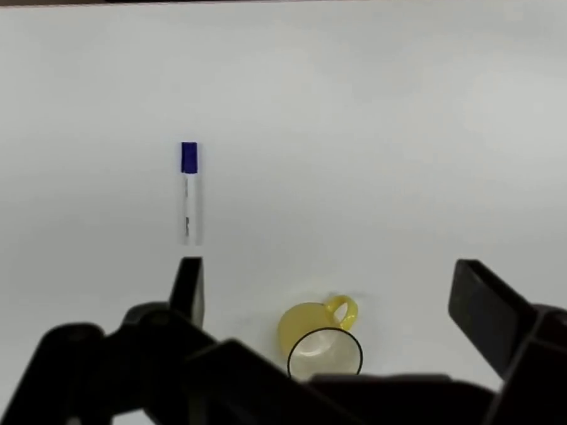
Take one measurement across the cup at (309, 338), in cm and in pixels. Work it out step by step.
Real span ≈ 9.5 cm
Edges: (279, 342), (351, 333)
Span in pixels = √((351 − 279)² + (342 − 333)²) = 73 px
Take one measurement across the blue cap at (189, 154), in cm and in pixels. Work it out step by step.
Real span ≈ 3.8 cm
Edges: (189, 142), (189, 173)
Span in pixels = 173 − 142 = 31 px
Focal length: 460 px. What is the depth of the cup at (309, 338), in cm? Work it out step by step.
Depth = focal length × real span / span in pixels = 460 × 9.5 / 73 = 59.9 cm
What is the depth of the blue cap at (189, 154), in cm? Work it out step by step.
Depth = focal length × real span / span in pixels = 460 × 3.8 / 31 = 56.4 cm
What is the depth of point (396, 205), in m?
0.620
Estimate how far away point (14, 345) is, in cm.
60.5
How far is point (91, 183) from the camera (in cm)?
56.3
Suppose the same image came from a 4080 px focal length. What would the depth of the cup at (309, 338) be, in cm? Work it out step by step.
Depth = focal length × real span / span in pixels = 4080 × 9.5 / 73 = 531.0 cm
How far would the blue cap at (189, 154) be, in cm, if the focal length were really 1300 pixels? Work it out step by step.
Depth = focal length × real span / span in pixels = 1300 × 3.8 / 31 = 159.4 cm
